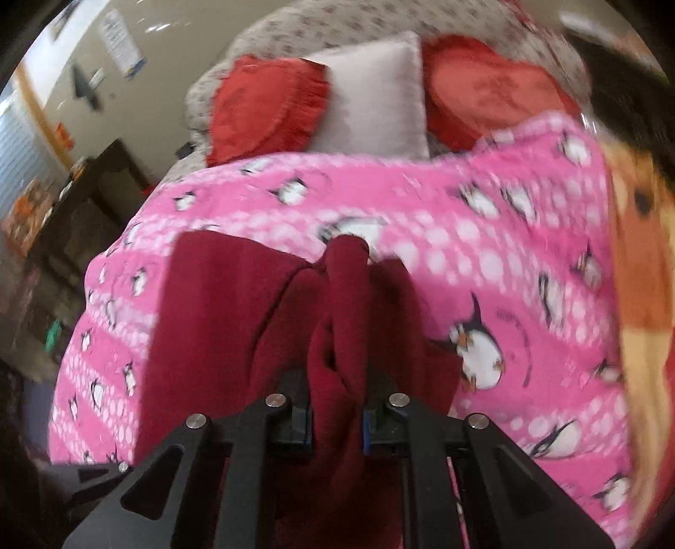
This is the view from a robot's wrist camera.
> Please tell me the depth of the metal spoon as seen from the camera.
I don't see any metal spoon in this image.
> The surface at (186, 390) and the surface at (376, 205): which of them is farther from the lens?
The surface at (376, 205) is farther.
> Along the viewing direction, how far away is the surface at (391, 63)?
Roughly 423 mm from the viewpoint.
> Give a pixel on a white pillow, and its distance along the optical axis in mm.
(376, 97), 456 mm
